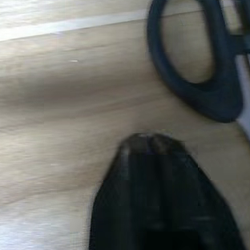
lens-to-black-handled scissors seen at (241,77) distance - 11.3 cm
depth of the surface at (5,72) - 10.6 cm
the surface at (249,110) depth estimate - 11.3 cm
straight-line distance the black-handled scissors seen at (241,77) to the surface at (55,6) - 7.2 cm
dist the surface at (136,38) to the surface at (5,175) - 6.6 cm
the surface at (136,38) z-depth - 11.3 cm
